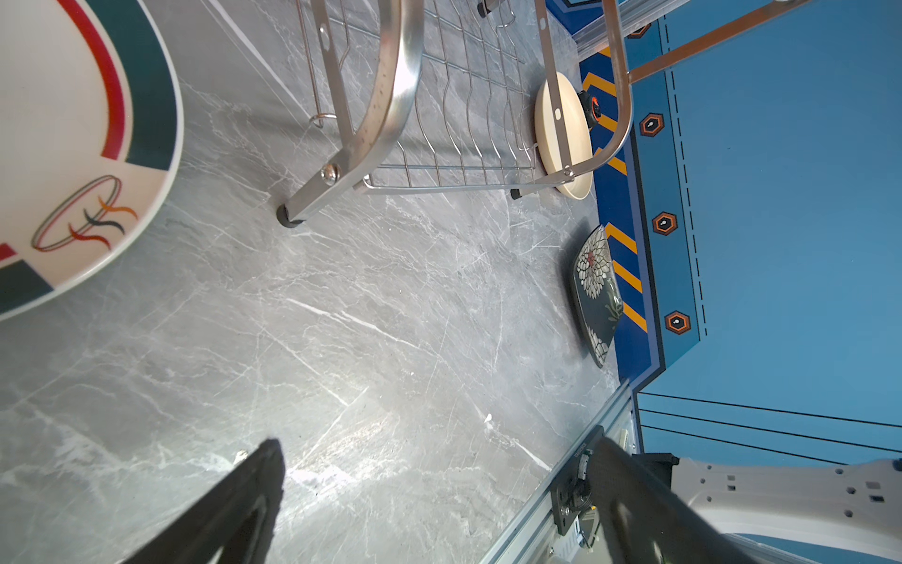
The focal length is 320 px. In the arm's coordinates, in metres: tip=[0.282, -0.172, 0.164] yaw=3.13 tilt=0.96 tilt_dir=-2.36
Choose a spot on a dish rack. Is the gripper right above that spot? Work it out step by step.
Dish rack: at (449, 139)
Spot straight below the gripper: (265, 392)
Error right in the picture ≈ 0.168 m
Error up in the picture ≈ 0.231 m
Picture right, in the arm's axes = (cos(yaw), sin(yaw)) = (cos(3.13), sin(3.13)) = (-1.000, 0.012)
Picture up, in the arm's axes = (-sin(yaw), cos(yaw)) = (-0.012, -1.000)
Move = error right × picture right + error up × picture up = 0.168 × (-1.000, 0.012) + 0.231 × (-0.012, -1.000) = (-0.171, -0.229) m
Goal = tip + move = (0.282, -0.172) + (-0.171, -0.229) = (0.111, -0.401) m
Length of the move = √((-0.171)² + (-0.229)²) = 0.286 m
Lined up (within 0.02 m)? 0.286 ≥ 0.02, so no
